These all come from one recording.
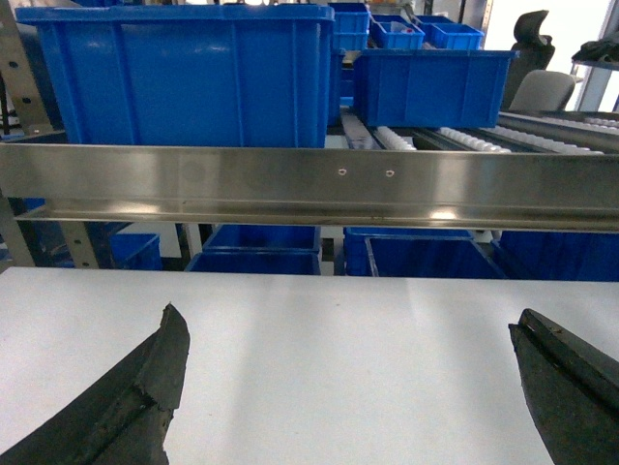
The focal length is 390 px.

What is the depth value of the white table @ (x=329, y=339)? Approx. 18.1 in
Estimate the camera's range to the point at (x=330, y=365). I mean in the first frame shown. Approx. 16.7 in
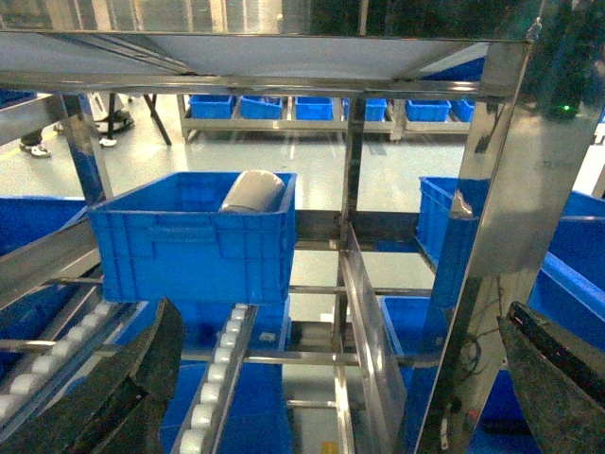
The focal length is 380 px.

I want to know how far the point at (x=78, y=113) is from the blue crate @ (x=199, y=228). Approx. 20.7 in
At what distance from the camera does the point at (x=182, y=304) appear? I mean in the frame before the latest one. Approx. 20.0 in
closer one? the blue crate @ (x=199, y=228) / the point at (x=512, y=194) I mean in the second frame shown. The point at (x=512, y=194)
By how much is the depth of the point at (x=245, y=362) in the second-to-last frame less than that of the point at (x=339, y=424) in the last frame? 20.3 in
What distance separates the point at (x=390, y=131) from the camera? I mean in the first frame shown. Approx. 33.5 in
